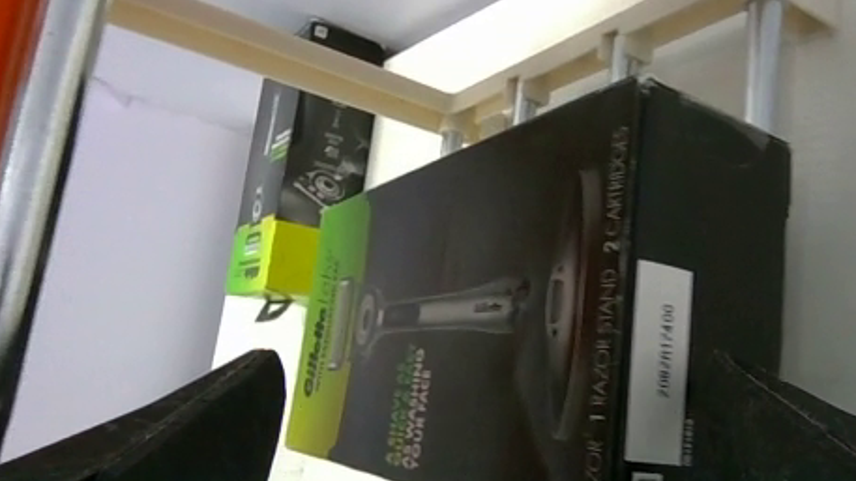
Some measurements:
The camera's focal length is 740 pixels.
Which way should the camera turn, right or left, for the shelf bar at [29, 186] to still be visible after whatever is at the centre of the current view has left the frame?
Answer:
left
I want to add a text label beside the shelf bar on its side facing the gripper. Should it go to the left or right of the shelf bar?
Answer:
right
